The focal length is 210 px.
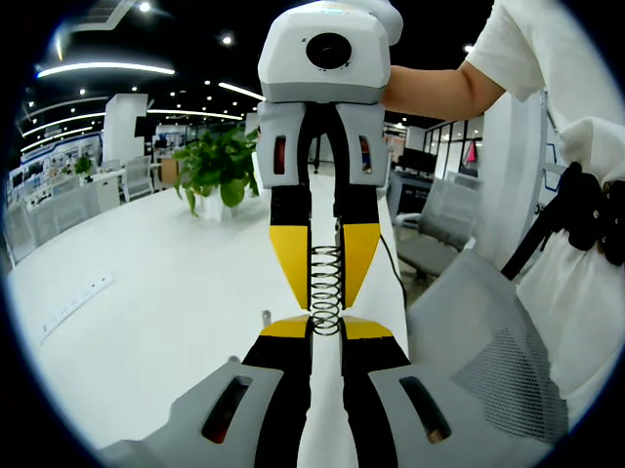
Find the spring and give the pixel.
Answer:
[325,288]

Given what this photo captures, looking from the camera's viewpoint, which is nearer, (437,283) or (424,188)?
(437,283)

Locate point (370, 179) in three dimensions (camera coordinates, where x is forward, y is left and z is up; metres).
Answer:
(0.110, -0.027, 0.027)

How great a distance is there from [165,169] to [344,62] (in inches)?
198.04

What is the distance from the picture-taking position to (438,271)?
1.083 m

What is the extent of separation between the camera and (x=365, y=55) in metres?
0.079

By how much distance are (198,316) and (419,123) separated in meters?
6.978

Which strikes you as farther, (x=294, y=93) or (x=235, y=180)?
(x=235, y=180)

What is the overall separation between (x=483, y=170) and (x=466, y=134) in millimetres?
2555

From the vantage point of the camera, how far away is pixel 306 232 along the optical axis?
105 millimetres

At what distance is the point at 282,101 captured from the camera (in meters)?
0.108

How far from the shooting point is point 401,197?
2628 millimetres

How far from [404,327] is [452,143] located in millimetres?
5389

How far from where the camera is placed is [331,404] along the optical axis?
17.6 cm

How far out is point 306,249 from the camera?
0.342 feet

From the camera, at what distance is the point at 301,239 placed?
0.343ft

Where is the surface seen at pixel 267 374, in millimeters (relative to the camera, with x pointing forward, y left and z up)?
(56, 18, -50)

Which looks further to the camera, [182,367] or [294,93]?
[182,367]
